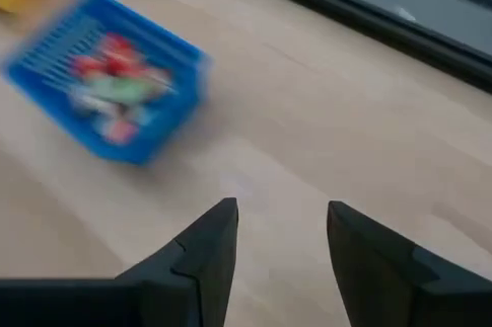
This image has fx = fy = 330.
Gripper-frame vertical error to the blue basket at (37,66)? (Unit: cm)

up 2.7

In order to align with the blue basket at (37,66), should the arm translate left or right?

left

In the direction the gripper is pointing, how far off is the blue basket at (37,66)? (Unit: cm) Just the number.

21.4

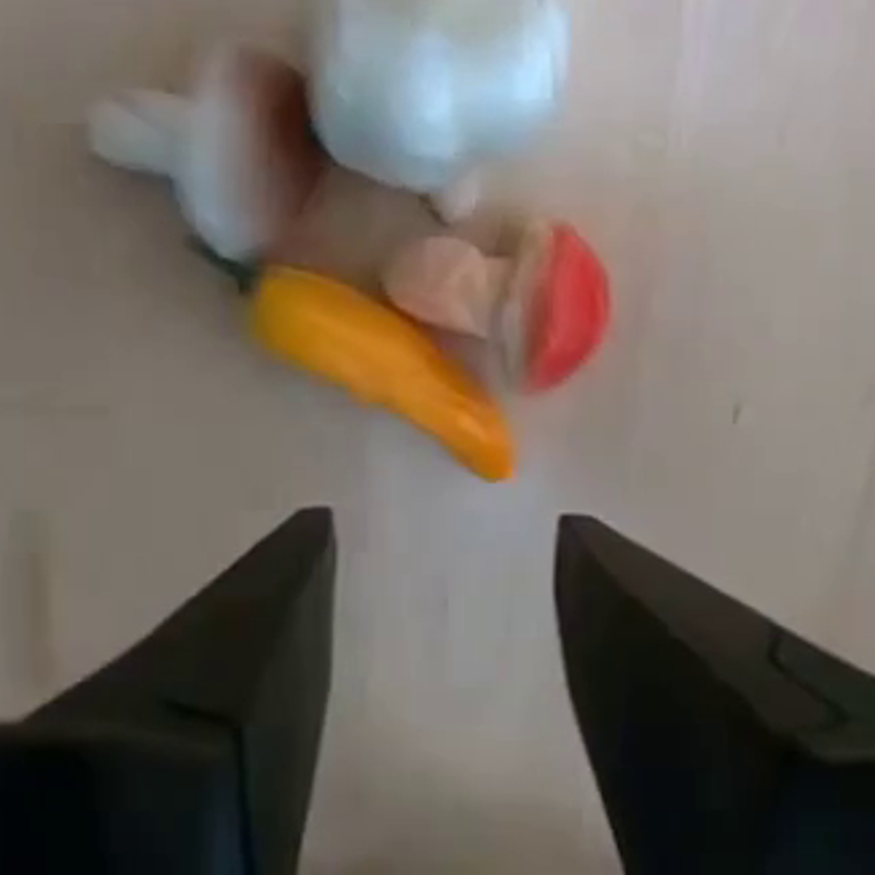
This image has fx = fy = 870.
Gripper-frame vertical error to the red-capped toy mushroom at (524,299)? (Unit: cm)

up 2.6

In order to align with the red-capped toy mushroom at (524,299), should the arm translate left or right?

right

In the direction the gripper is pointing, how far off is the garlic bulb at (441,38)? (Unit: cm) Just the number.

1.5

